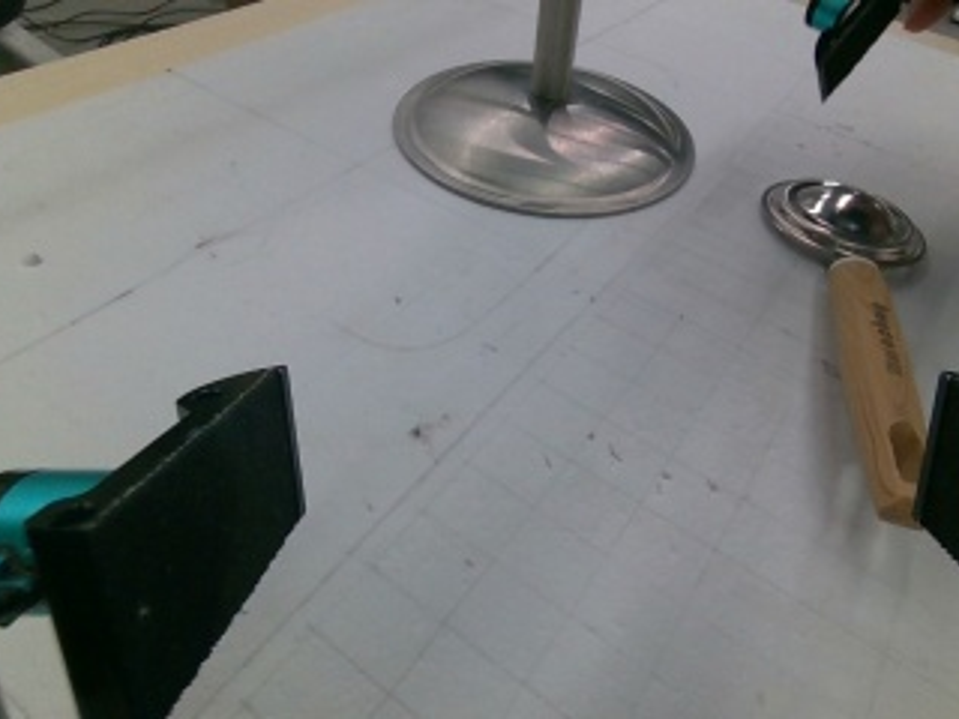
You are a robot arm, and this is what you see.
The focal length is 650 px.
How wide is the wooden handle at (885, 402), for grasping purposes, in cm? 2.1
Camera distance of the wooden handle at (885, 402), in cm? 19.0
